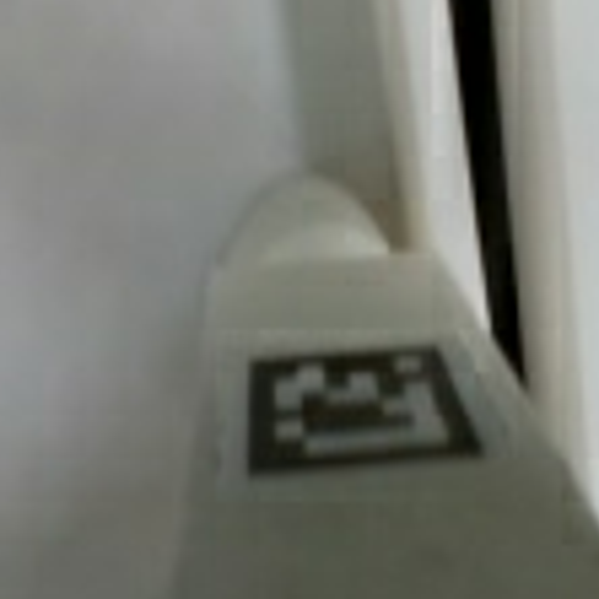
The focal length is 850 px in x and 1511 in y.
camera range to pixel column 202, row 8 ... 144 mm
pixel column 590, row 369 camera range ... 130 mm
camera depth of pixel column 126, row 337 ... 151 mm
pixel column 18, row 423 camera distance ... 152 mm
pixel column 590, row 369–pixel column 369, row 229 distance ... 39 mm
depth at pixel column 169, row 234 ... 149 mm
pixel column 369, row 229 distance from viewpoint ... 148 mm
